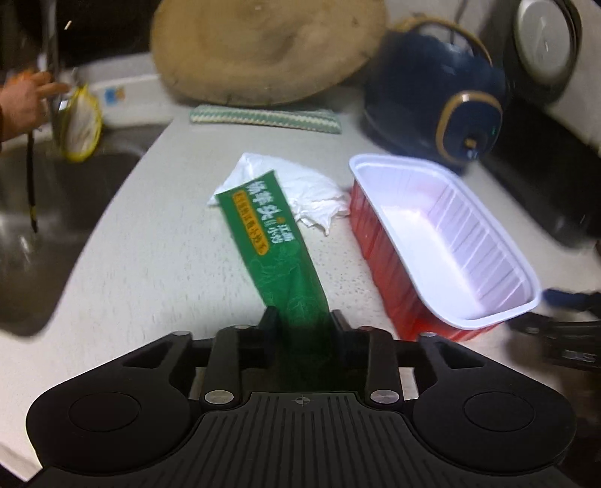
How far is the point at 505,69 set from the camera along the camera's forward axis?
1.109ft

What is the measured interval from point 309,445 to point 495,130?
1.321 ft

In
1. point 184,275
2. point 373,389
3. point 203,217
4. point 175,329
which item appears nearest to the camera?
point 373,389

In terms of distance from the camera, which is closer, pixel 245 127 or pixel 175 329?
pixel 175 329

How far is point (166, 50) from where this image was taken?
344 mm

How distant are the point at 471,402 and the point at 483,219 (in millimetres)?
216

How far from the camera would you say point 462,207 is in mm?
242

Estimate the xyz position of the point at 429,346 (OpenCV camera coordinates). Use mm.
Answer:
(42, 33, 82)

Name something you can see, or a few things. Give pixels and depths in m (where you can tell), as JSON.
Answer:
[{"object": "red tub", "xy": [432, 240], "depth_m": 0.266}, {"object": "crumpled tissue", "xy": [312, 195], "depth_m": 0.261}, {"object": "green wrapper", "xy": [276, 240]}]

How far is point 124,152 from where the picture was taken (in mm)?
362

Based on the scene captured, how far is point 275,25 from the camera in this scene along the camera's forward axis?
0.334 meters

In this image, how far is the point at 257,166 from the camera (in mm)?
286

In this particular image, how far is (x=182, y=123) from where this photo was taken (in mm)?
398

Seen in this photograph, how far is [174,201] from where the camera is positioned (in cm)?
25.4

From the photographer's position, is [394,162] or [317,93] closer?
[394,162]

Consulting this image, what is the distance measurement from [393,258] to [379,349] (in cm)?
10.9

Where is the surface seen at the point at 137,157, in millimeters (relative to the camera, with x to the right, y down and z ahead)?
(-247, -135, 359)

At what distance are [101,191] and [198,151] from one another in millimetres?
219
